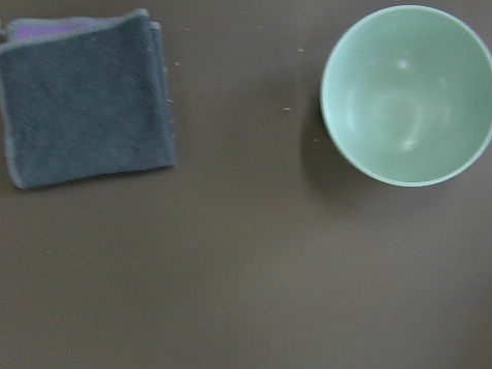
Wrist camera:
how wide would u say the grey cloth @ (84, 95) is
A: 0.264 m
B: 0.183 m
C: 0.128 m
C
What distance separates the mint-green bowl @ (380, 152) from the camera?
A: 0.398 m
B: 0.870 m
A
